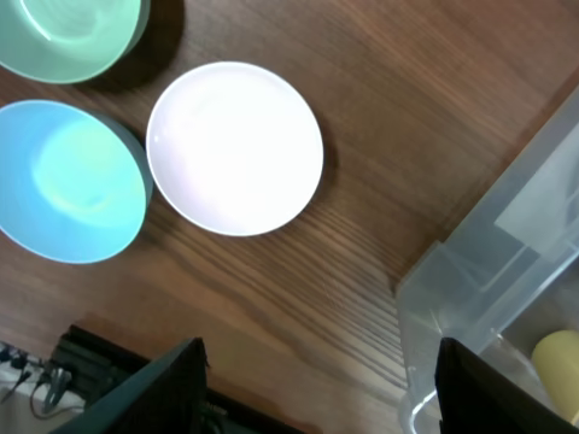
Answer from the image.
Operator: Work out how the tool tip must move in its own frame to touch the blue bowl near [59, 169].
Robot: left: 0.210 m, then down: 0.029 m, then forward: 0.223 m
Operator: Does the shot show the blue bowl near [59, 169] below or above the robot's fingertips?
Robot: above
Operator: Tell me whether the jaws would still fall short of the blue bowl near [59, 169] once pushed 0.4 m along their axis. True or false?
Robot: false
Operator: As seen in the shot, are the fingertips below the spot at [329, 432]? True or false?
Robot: false
